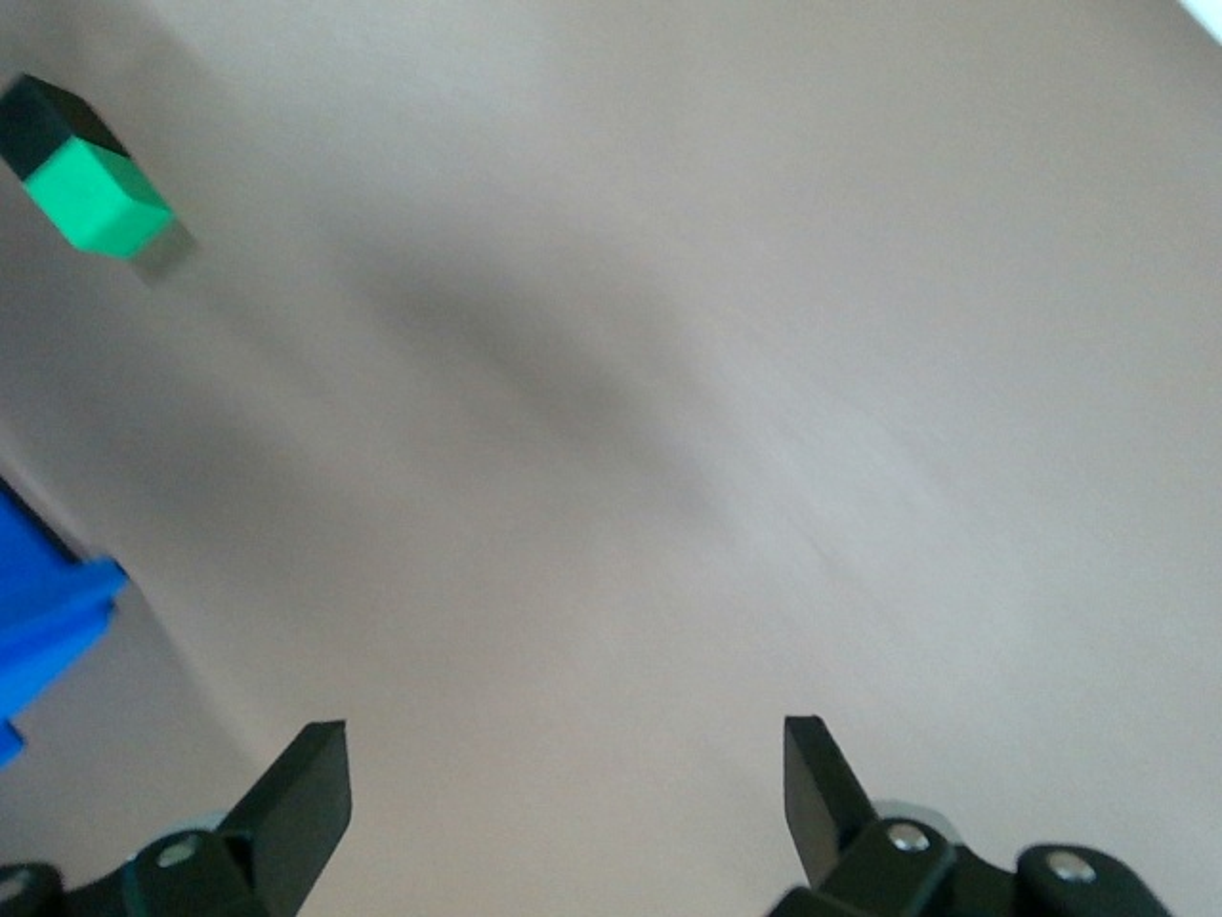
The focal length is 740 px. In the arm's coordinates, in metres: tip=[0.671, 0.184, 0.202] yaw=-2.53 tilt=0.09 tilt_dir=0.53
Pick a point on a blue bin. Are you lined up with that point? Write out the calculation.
Blue bin: pixel (44, 621)
Going straight down, the gripper lands at: (625, 536)
Gap right in the picture ≈ -0.264 m
Gap up in the picture ≈ -0.028 m
Picture right, in the arm's axes = (cos(yaw), sin(yaw)) = (cos(-2.53), sin(-2.53)) = (-0.819, -0.574)
Picture up, in the arm's axes = (-sin(yaw), cos(yaw)) = (0.574, -0.819)
Move = gap right × picture right + gap up × picture up = -0.264 × (-0.819, -0.574) + (-0.028) × (0.574, -0.819) = (0.200, 0.174) m
Target = tip + move = (0.671, 0.184) + (0.200, 0.174) = (0.871, 0.358) m
Length of the move = √(0.200² + 0.174²) = 0.265 m
Lined up (within 0.02 m)? 0.265 ≥ 0.02, so no
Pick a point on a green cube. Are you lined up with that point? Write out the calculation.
Green cube: pixel (100, 201)
Going straight down, the gripper lands at: (625, 536)
Gap right in the picture ≈ -0.232 m
Gap up in the picture ≈ 0.162 m
Picture right, in the arm's axes = (cos(yaw), sin(yaw)) = (cos(-2.53), sin(-2.53)) = (-0.819, -0.574)
Picture up, in the arm's axes = (-sin(yaw), cos(yaw)) = (0.574, -0.819)
Move = gap right × picture right + gap up × picture up = -0.232 × (-0.819, -0.574) + 0.162 × (0.574, -0.819) = (0.283, 0.000) m
Target = tip + move = (0.671, 0.184) + (0.283, 0.000) = (0.954, 0.184) m
Length of the move = √(0.283² + 0.000²) = 0.283 m
Lined up (within 0.02 m)? 0.283 ≥ 0.02, so no
